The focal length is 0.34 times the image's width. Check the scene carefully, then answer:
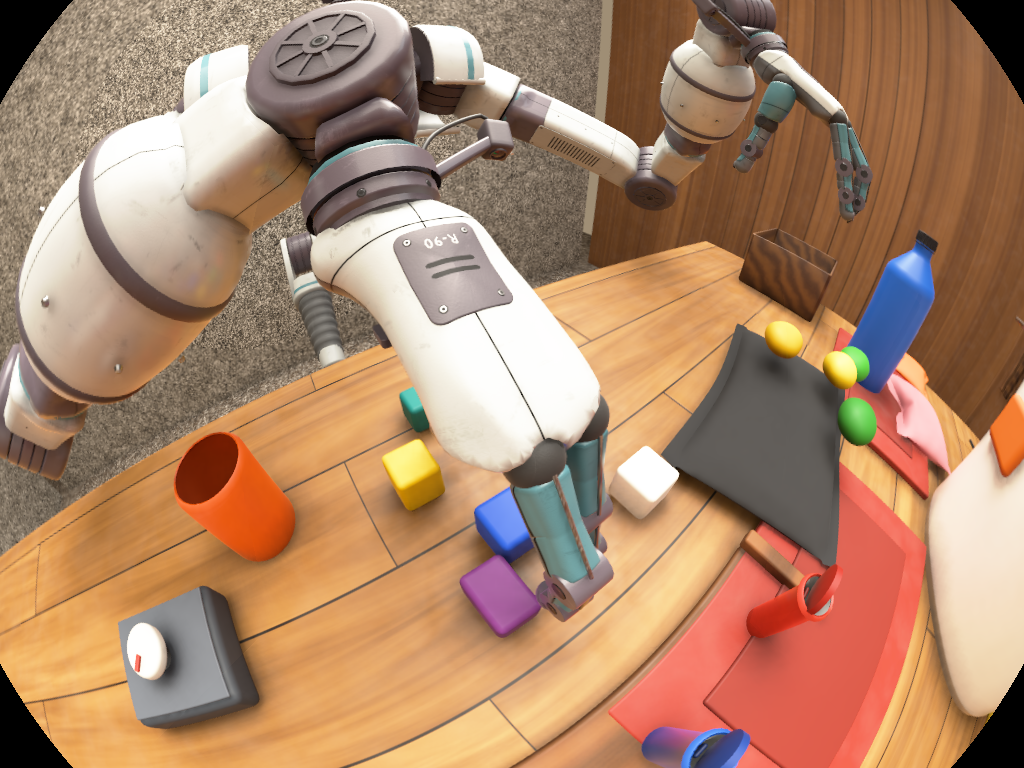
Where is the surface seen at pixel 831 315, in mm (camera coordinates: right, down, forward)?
(794, -170, 607)

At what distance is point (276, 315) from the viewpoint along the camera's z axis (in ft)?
4.345

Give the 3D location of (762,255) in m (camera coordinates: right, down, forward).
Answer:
(0.542, -0.278, 0.591)

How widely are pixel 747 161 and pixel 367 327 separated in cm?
172.5

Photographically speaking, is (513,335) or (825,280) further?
(825,280)

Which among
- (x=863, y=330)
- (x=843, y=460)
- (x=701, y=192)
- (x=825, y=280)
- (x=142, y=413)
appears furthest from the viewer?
(x=701, y=192)

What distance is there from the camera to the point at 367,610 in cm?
20.6

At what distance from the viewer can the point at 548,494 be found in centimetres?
11.6

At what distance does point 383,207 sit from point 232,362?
5.597ft

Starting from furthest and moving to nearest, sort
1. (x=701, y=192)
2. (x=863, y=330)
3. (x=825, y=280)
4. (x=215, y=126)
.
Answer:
(x=701, y=192)
(x=825, y=280)
(x=863, y=330)
(x=215, y=126)

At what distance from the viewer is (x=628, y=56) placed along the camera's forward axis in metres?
1.354

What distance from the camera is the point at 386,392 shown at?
375 millimetres

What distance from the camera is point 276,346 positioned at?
4.595 ft

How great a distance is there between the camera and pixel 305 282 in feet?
2.336

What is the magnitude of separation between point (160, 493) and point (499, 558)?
390mm

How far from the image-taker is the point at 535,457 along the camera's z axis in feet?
0.369

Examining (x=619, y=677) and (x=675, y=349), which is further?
(x=675, y=349)

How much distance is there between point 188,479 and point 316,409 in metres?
0.175

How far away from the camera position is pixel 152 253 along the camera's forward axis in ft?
0.279

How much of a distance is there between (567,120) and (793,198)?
1427 mm

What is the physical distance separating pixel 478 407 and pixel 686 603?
242 mm

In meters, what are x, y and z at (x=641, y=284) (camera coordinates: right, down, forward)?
(0.237, -0.182, 0.598)

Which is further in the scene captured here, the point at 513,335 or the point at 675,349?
the point at 675,349
